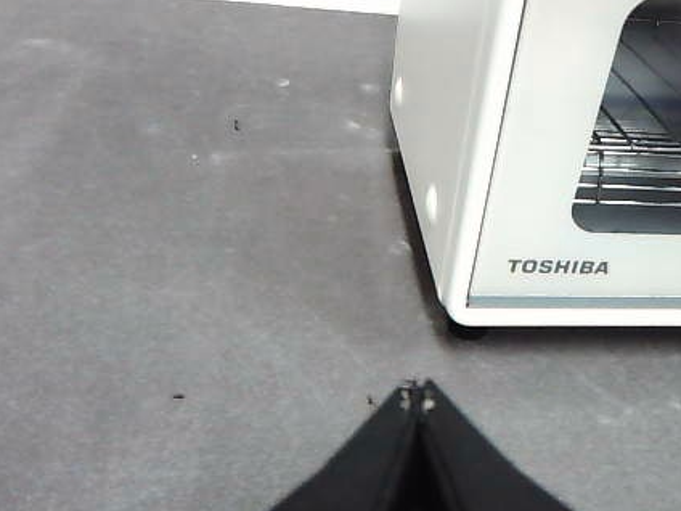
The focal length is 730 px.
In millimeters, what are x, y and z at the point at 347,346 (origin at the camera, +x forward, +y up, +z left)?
(305, -38, -3)

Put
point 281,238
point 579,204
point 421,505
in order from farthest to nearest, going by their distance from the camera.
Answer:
point 281,238, point 579,204, point 421,505

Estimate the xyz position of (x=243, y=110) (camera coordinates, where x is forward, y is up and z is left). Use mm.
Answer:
(495, 97, 64)

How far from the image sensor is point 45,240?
0.35 metres

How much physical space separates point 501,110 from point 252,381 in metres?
0.14

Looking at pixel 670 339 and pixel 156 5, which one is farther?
pixel 156 5

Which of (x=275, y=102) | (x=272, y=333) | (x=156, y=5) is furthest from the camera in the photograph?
(x=156, y=5)

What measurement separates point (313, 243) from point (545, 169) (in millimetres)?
146

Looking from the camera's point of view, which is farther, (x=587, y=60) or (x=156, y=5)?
(x=156, y=5)

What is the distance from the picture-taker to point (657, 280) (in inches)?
10.99

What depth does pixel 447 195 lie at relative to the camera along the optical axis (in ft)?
0.92

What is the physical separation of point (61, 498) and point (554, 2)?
21.7cm

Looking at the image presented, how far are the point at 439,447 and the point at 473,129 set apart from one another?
0.540 ft

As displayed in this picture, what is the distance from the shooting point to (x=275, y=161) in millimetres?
436

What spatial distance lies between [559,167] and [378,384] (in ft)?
0.36

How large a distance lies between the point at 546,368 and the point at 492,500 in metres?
0.23

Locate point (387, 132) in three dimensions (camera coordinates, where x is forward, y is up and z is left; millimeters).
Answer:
(481, 81, -31)

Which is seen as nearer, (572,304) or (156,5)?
(572,304)

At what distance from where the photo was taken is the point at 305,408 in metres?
0.28

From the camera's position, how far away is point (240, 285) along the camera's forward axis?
33.5 cm

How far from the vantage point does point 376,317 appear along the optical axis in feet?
1.06

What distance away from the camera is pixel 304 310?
322mm

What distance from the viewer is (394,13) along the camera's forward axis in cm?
70.0
